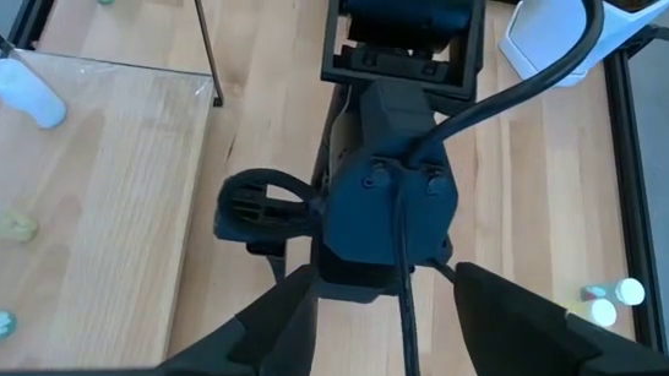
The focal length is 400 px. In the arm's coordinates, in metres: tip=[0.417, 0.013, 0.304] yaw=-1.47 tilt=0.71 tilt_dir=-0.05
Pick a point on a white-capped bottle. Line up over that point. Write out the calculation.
White-capped bottle: pixel (11, 80)
Going straight down, the gripper lands at: (318, 340)
Offset right in the picture ≈ -0.265 m
Offset up in the picture ≈ 0.196 m
Picture right, in the arm's axes = (cos(yaw), sin(yaw)) = (cos(-1.47), sin(-1.47)) = (0.101, -0.995)
Picture up, in the arm's axes = (-sin(yaw), cos(yaw)) = (0.995, 0.101)
Move = offset right × picture right + offset up × picture up = -0.265 × (0.101, -0.995) + 0.196 × (0.995, 0.101) = (0.168, 0.283) m
New position = tip + move = (0.417, 0.013) + (0.168, 0.283) = (0.585, 0.296) m
Length of the move = √(0.168² + 0.283²) = 0.329 m
Lined up to begin with (within 0.02 m)? 0.329 ≥ 0.02, so no
